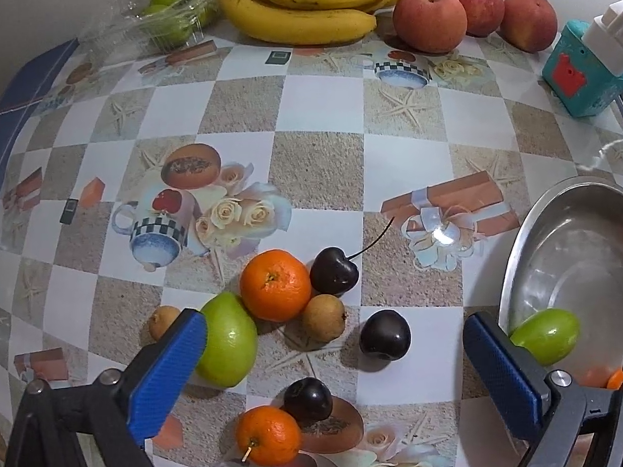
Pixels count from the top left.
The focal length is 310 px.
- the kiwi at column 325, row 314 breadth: 2.4 centimetres.
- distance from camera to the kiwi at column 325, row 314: 15.9 centimetres.
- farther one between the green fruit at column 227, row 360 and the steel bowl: The steel bowl.
